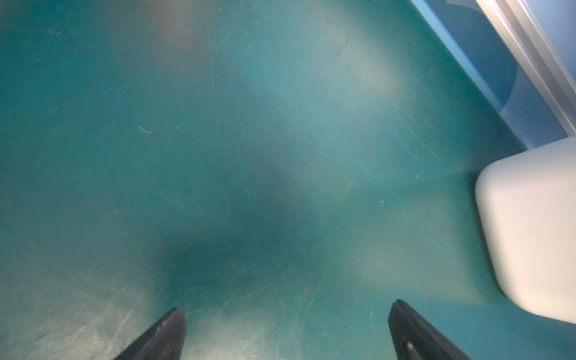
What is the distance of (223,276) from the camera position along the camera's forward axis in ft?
0.451

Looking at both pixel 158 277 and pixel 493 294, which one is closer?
pixel 158 277

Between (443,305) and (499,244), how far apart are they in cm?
11.6

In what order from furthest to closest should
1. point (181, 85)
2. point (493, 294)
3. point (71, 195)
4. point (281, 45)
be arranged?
point (493, 294), point (281, 45), point (181, 85), point (71, 195)

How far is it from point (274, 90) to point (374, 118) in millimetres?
123

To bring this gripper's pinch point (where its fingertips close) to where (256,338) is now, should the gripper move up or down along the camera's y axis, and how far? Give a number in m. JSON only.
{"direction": "down", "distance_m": 0.045}

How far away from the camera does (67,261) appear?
0.107 meters

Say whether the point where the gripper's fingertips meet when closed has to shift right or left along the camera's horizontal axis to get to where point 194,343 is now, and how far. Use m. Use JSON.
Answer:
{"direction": "left", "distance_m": 0.056}

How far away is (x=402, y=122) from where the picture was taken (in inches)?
9.85

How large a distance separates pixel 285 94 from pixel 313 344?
197 millimetres

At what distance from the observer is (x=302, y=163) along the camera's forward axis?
180 mm

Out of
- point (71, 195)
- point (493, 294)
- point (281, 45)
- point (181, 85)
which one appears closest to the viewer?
point (71, 195)

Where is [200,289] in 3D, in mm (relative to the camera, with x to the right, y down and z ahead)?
(-56, 60, 131)

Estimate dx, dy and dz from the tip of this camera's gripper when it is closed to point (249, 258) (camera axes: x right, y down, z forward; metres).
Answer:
(-0.026, -0.005, 0.053)

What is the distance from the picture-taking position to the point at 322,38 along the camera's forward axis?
0.715 feet

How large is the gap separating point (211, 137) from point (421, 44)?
0.344 metres

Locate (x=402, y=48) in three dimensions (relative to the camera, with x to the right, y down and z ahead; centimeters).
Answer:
(16.2, -18.4, 27.9)

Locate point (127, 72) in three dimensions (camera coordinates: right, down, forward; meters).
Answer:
(-0.107, -0.074, 0.135)

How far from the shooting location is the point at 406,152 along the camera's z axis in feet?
0.799

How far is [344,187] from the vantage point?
0.638 feet

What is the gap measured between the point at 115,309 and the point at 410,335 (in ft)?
0.480

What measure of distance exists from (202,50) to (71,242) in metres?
0.149

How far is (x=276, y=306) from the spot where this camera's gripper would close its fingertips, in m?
0.062

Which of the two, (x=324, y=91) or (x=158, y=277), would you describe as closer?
(x=158, y=277)

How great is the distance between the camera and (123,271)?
11.6 cm

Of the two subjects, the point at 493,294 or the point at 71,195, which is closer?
the point at 71,195

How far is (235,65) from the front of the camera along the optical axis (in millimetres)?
169
